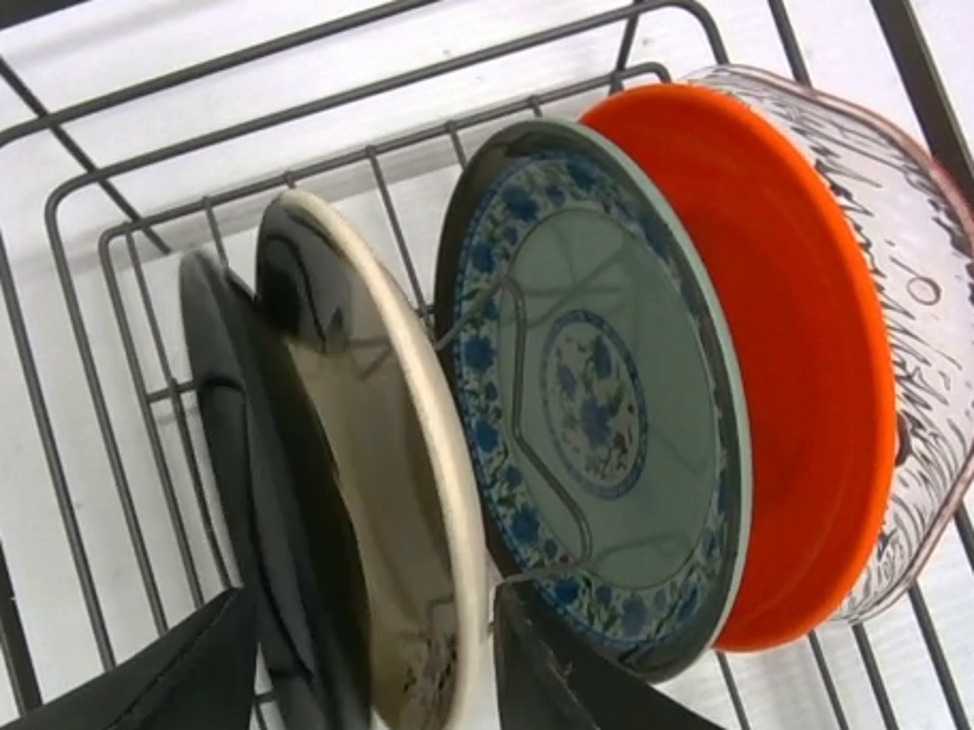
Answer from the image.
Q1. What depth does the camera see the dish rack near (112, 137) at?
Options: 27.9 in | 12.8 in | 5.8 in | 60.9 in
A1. 12.8 in

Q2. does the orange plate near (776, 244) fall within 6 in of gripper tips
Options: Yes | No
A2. Yes

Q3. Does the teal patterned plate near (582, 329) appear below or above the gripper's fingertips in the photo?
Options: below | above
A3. above

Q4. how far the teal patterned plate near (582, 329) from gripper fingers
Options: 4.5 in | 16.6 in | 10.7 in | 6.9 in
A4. 4.5 in

